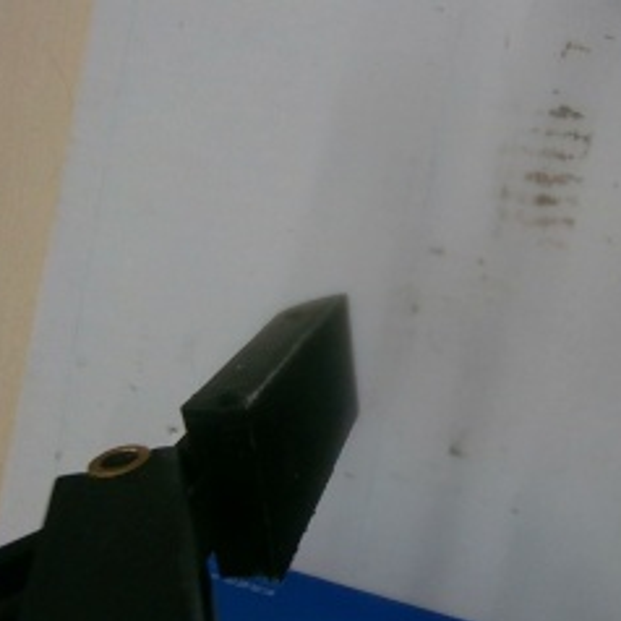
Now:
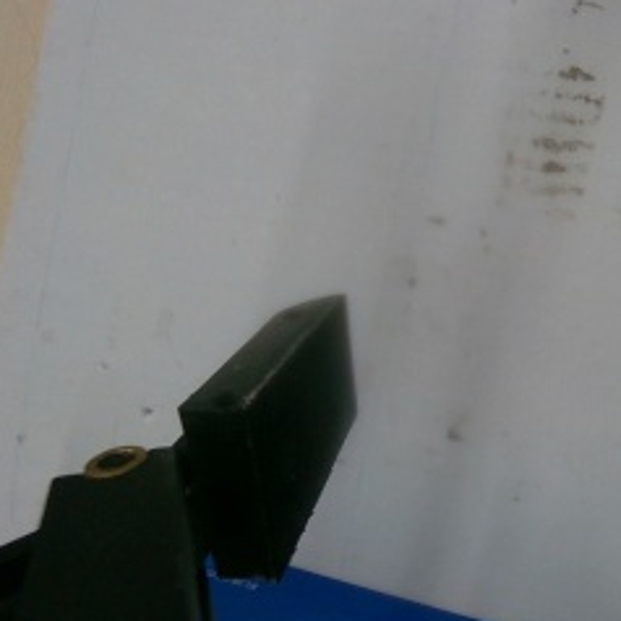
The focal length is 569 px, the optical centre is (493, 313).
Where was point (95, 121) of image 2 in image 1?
[124, 163]
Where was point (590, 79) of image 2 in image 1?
[579, 117]
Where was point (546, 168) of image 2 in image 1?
[539, 201]
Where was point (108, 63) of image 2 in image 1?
[136, 110]
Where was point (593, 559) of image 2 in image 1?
[587, 568]
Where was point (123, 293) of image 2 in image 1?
[150, 321]
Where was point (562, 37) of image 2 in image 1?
[552, 79]
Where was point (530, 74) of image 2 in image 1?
[523, 113]
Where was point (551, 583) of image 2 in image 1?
[548, 590]
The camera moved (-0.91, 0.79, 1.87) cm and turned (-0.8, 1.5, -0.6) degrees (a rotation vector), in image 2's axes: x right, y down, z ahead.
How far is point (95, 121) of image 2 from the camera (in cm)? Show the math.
In image 1: (124, 163)
Lens distortion: small
With the camera's turn undone = (124, 163) rotated by (0.8, -1.5, 0.6) degrees = (103, 148)
Shift in y = 148 - 121 = 27 px
Pixels from centre = 148 - 313 = -165 px
Depth = (focal length * move down - pixels from centre * move ahead) / shift = (569 * 0.79 - (-165) * 1.87) / 27 = (449.51 - (-308.55)) / 27 = 758.06 / 27 = 28.1 cm
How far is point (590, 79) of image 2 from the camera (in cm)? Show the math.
In image 1: (579, 117)
Lens distortion: small
With the camera's turn undone = (579, 117) rotated by (0.8, -1.5, 0.6) degrees = (566, 110)
Shift in y = 110 - 79 = 31 px
Pixels from centre = 110 - 313 = -203 px
Depth = (focal length * move down - pixels from centre * move ahead) / shift = (569 * 0.79 - (-203) * 1.87) / 31 = (449.51 - (-379.61)) / 31 = 829.12 / 31 = 26.7 cm
